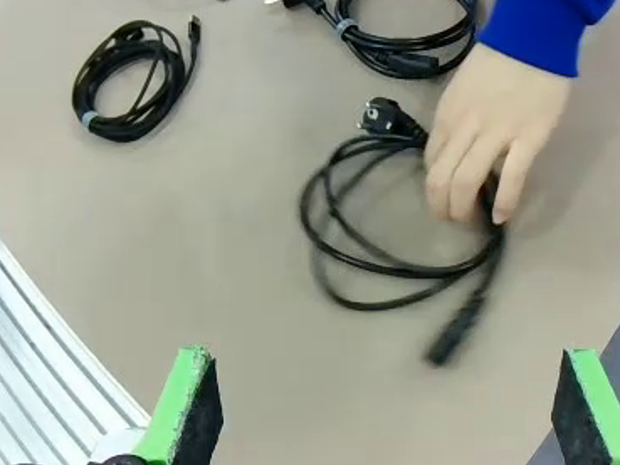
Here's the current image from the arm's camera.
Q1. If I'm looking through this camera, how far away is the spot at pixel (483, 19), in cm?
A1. Roughly 55.5 cm from the viewpoint.

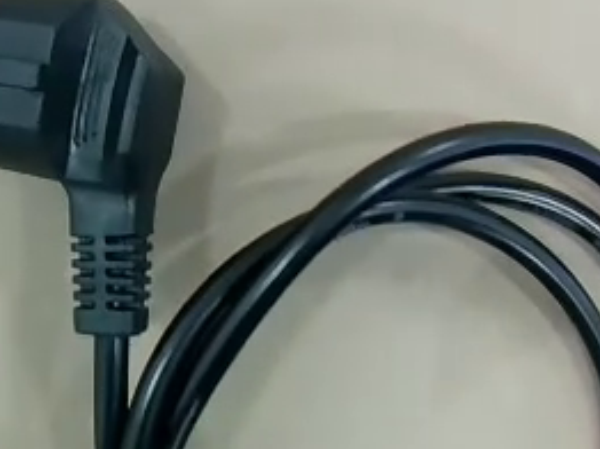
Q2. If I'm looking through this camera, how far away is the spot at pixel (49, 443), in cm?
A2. Roughly 18.2 cm from the viewpoint.

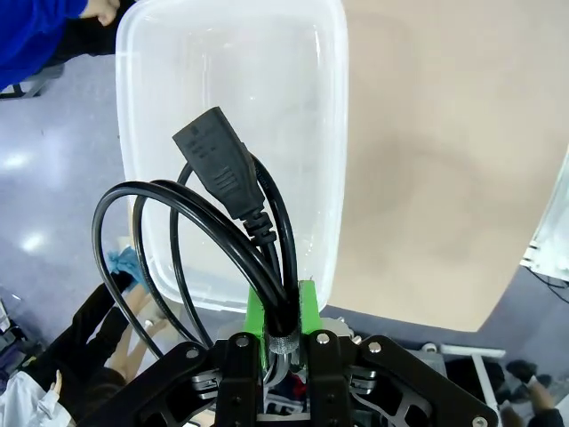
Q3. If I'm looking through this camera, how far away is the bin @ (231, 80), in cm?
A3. Roughly 34.6 cm from the viewpoint.

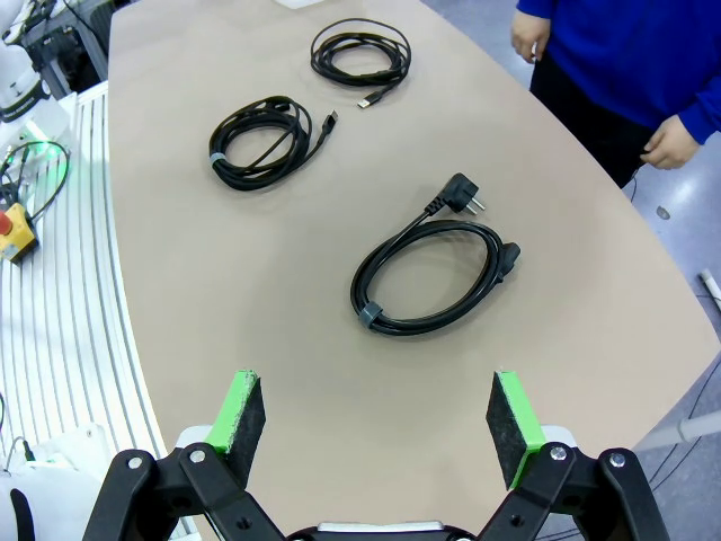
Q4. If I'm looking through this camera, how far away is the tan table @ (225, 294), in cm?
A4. Roughly 38.5 cm from the viewpoint.

